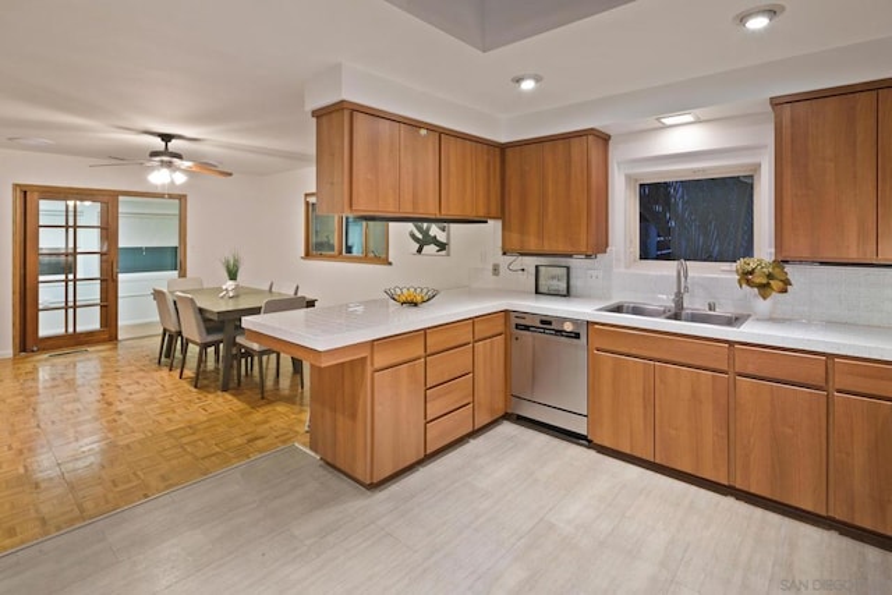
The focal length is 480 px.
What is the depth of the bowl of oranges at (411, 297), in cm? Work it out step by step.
Edge pixels: (383, 291), (439, 291)
Physical size ~ 37.3 cm
Size in pixels = 439 - 383 = 56 px
Distance from the camera = focal length * physical size / size in pixels = 480 * 37.3 / 56 = 319.7 cm
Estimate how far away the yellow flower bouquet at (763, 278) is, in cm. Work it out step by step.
Edge pixels: (736, 279), (790, 279)
Physical size ~ 29.8 cm
Size in pixels = 790 - 736 = 54 px
Distance from the camera = focal length * physical size / size in pixels = 480 * 29.8 / 54 = 264.9 cm
